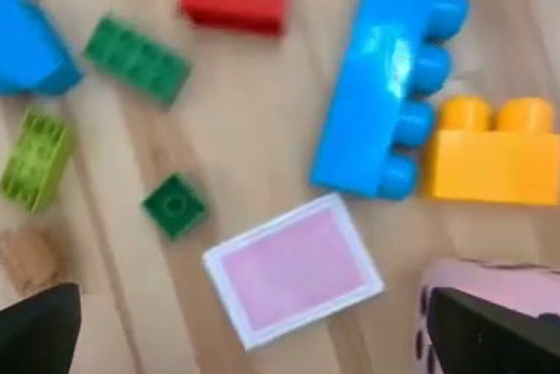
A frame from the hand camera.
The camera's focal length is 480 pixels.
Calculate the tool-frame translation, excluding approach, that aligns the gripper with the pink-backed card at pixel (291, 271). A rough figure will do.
right: 4cm, down: 7cm

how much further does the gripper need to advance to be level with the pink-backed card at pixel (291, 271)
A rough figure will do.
roughly 17cm

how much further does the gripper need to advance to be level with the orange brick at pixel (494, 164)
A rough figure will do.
roughly 16cm

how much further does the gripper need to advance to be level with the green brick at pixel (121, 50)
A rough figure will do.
roughly 23cm

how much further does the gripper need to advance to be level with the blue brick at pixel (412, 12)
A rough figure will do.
roughly 19cm

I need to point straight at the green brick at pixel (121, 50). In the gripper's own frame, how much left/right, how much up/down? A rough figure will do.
left: 7cm, up: 5cm

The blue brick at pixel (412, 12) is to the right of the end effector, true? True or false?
true

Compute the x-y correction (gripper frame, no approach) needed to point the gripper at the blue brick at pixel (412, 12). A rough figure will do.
right: 10cm, up: 7cm

